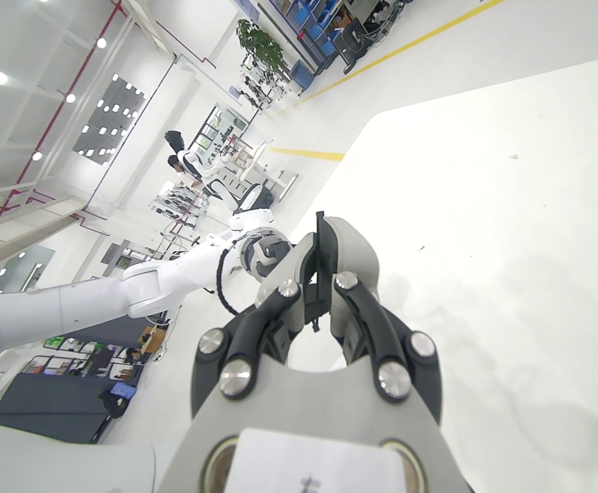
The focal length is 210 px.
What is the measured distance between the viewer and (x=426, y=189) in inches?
17.57

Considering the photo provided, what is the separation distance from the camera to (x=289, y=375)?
63 mm

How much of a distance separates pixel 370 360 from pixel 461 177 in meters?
0.448

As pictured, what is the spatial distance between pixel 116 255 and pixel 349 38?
6852mm

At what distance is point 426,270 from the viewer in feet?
1.187

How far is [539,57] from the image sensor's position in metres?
1.141

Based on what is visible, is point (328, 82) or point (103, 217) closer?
point (328, 82)

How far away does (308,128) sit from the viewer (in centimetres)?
360.0

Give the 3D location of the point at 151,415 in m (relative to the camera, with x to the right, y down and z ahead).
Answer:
(-2.087, 2.331, 2.625)

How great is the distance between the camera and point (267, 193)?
306.2cm

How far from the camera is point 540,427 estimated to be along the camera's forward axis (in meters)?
0.205

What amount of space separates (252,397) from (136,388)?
17.300ft

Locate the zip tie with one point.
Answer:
(320, 262)

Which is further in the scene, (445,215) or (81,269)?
(81,269)

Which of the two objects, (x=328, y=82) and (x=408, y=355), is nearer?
(x=408, y=355)

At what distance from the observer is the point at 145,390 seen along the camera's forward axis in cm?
318.9

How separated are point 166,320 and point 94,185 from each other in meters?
4.055

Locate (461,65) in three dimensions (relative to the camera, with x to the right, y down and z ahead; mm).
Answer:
(1081, -1232, 1557)
